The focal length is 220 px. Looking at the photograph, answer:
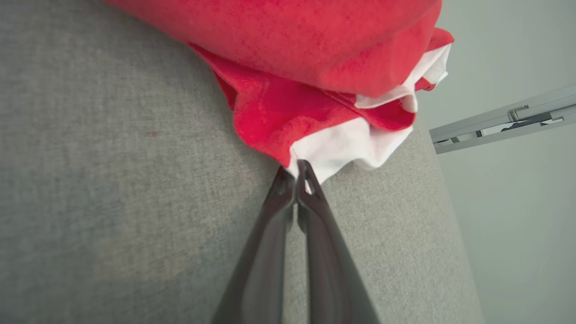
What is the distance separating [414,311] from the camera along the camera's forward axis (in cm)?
10.8

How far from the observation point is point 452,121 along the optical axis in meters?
0.466

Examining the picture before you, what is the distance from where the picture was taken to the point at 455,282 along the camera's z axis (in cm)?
14.3

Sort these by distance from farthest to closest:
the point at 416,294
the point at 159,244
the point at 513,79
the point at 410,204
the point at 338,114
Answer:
the point at 513,79, the point at 410,204, the point at 416,294, the point at 338,114, the point at 159,244

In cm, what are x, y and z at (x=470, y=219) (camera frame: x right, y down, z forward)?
(39.6, 13.9, 46.7)

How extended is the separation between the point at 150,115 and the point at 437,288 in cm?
17.1

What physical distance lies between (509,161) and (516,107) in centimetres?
10.3

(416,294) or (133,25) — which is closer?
(133,25)

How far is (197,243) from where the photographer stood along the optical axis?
0.065m

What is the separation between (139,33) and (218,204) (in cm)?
6.5

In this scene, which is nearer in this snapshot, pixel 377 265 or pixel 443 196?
pixel 377 265

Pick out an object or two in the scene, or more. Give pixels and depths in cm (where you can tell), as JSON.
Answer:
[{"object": "grey metal bar", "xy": [499, 121], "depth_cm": 40.6}, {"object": "garment", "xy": [315, 54]}]

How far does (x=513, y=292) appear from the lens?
1.358 feet

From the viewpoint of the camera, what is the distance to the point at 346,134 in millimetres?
93

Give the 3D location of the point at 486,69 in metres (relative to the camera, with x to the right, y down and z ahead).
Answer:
(0.379, -0.164, 0.407)

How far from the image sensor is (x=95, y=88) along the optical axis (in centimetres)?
6.3

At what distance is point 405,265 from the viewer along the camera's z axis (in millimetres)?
113

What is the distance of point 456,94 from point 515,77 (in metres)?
0.094
